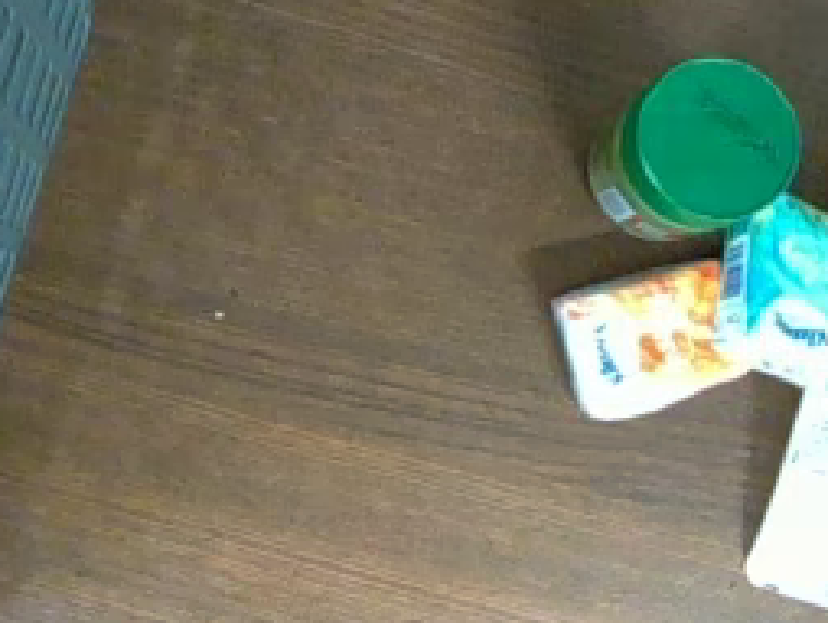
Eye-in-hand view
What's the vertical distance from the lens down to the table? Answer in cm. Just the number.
48.9

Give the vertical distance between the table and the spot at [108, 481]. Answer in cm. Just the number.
0.0

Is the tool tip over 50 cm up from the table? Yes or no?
No.

